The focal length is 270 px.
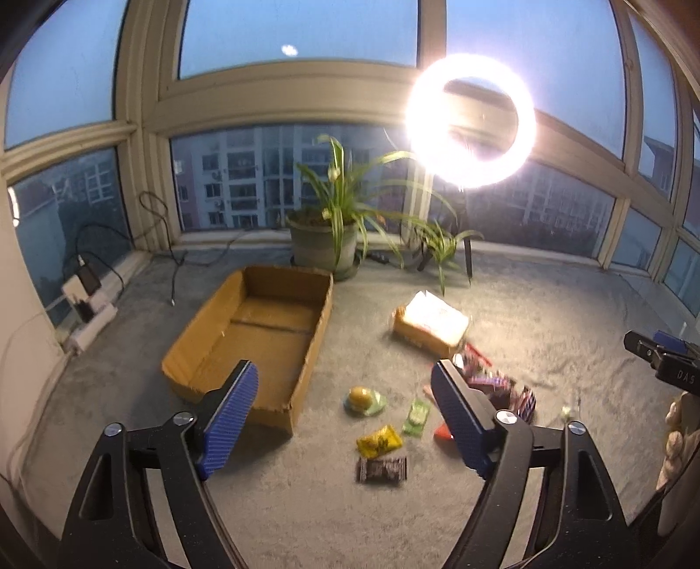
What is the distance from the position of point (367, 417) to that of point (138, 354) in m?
0.369

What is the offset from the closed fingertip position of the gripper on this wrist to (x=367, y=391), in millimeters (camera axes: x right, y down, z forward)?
(27, 88, 183)

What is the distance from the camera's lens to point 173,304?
45.0 centimetres

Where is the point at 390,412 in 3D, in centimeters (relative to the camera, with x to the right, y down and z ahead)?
(5.4, 14.9, 30.5)

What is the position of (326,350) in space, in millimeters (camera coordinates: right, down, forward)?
(-29, 88, 388)

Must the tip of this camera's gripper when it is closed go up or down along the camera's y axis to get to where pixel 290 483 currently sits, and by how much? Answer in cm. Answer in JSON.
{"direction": "down", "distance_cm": 16.4}

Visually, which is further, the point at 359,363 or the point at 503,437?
the point at 359,363

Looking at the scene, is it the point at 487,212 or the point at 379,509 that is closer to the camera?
the point at 379,509

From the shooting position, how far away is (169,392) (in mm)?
291

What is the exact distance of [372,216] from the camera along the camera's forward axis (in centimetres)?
49.5

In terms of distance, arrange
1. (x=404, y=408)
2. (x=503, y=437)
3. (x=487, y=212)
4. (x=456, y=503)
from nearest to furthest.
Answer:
(x=503, y=437), (x=456, y=503), (x=404, y=408), (x=487, y=212)

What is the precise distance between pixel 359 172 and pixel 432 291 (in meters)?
0.277

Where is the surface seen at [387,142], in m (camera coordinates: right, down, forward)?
(0.103, -0.362, 0.584)

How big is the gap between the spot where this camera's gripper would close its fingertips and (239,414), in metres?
0.059

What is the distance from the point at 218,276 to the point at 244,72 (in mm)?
473

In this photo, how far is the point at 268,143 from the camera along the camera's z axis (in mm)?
576

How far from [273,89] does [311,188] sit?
0.903ft

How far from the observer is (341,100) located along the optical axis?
47.5 cm

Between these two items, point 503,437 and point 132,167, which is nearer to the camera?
point 503,437

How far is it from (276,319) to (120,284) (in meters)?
0.435

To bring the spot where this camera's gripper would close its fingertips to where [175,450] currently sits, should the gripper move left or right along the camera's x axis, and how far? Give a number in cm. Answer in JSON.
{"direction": "left", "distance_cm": 4.7}

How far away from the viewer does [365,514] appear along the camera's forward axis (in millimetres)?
197

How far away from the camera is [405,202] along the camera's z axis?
25.80 inches

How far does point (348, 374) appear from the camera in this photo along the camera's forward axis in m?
0.353

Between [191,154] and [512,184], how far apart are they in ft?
2.955

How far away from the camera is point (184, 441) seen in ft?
0.194

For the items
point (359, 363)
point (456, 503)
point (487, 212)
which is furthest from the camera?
point (487, 212)
